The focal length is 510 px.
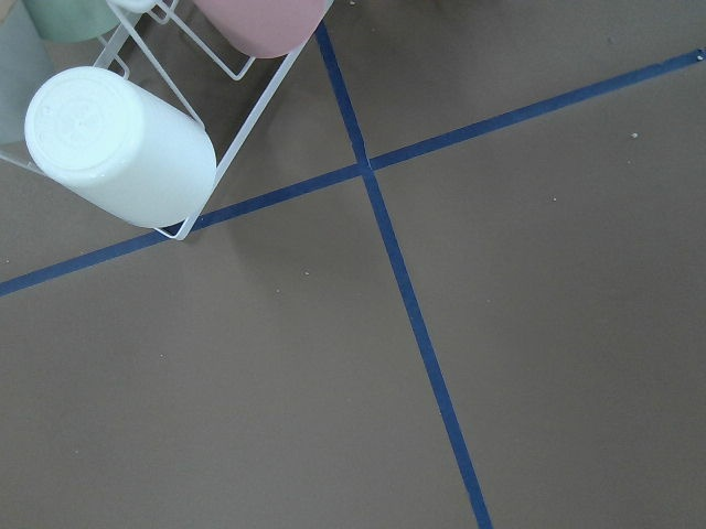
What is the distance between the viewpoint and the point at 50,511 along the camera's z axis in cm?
38.8

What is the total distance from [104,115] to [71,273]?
20.8 centimetres

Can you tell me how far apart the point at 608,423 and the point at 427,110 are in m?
0.27

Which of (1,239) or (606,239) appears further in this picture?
(1,239)

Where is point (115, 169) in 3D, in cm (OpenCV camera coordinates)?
(-11.0, -4.6, 23.7)

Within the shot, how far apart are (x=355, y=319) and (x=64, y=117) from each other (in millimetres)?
228

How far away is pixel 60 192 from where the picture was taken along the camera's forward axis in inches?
15.83

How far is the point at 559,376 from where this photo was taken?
37.4 centimetres

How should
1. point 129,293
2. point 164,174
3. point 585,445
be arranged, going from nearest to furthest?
point 164,174, point 585,445, point 129,293

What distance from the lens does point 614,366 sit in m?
0.37

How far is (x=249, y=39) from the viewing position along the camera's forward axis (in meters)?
0.32

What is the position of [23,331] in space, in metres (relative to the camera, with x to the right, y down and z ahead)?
(-0.256, 0.049, 0.397)

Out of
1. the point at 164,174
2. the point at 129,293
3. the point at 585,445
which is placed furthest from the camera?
the point at 129,293

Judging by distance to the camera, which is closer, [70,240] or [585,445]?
[585,445]

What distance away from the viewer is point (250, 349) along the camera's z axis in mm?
387

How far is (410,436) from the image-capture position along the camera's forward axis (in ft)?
1.24

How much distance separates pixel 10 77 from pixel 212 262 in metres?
0.17

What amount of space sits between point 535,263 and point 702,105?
17.2cm

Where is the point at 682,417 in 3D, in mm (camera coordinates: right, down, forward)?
(237, 108, 368)

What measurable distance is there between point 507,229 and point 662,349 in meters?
0.14

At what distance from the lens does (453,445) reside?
375 millimetres

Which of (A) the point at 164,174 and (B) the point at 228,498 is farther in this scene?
(B) the point at 228,498

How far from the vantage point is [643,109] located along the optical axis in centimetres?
38.2
